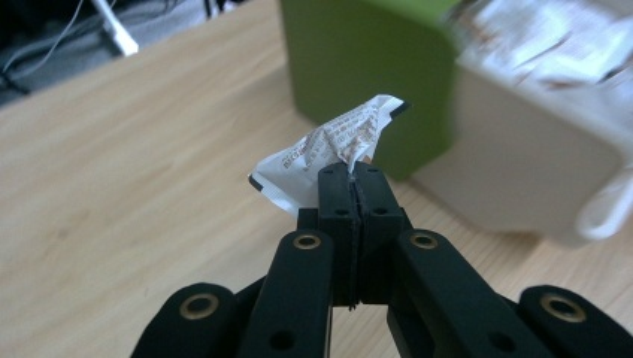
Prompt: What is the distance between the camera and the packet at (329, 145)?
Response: around 122 millimeters

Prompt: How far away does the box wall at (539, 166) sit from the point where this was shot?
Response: around 152 millimeters

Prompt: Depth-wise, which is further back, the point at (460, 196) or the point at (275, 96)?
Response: the point at (275, 96)

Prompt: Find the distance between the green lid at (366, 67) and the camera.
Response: around 195 millimeters

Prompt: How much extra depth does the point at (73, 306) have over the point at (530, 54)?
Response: around 30 millimeters

